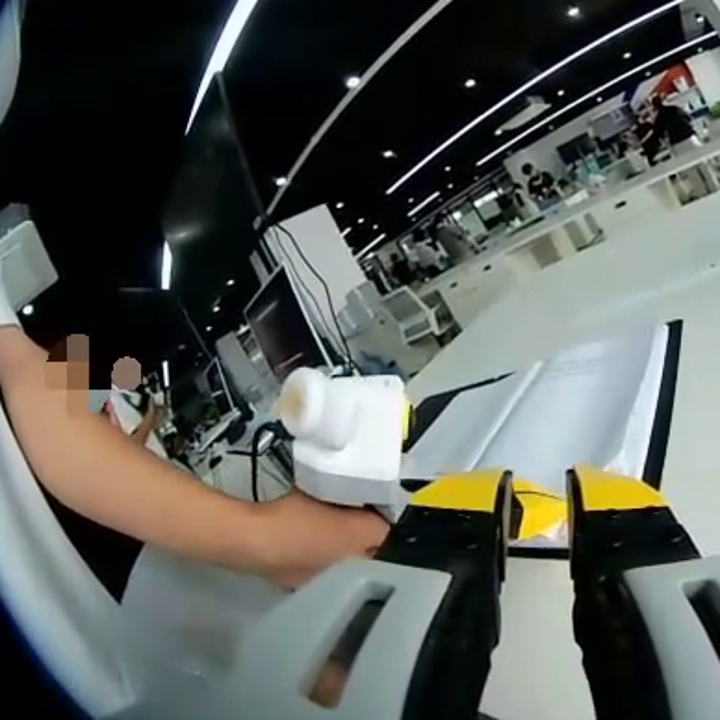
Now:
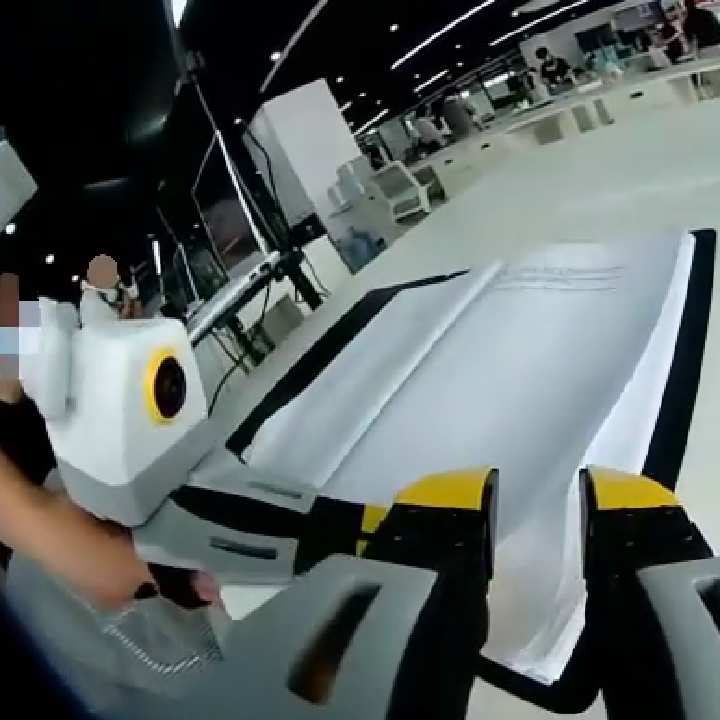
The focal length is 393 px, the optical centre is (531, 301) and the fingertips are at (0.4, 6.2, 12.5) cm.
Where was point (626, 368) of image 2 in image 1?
[618, 428]
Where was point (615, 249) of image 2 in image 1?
[607, 344]
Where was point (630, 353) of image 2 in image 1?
[619, 416]
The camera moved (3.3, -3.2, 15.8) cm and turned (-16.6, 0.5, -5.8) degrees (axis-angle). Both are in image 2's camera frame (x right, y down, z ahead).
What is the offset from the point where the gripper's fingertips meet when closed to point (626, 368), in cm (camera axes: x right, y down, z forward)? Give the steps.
Match in image 1: (618, 428)
Lens distortion: too large to triangulate
Depth ≈ 19.7 cm
Right of the camera ≈ 4.9 cm
Down from the camera ≈ 3.5 cm
From the fingertips = (right, down, depth) - fingertips = (4.9, 3.5, 19.7) - (0.4, 6.2, 12.5) = (4.5, -2.7, 7.2) cm
Would the fingertips close on that exact spot? no
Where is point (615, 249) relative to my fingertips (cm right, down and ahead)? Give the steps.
Match in image 1: (607, 344)
Lens distortion: too large to triangulate
Depth ≈ 31.4 cm
Right of the camera ≈ 6.9 cm
Down from the camera ≈ -4.2 cm
From the fingertips = (right, down, depth) - fingertips = (6.9, -4.2, 31.4) - (0.4, 6.2, 12.5) = (6.5, -10.4, 18.9) cm
Would the fingertips close on that exact spot? no
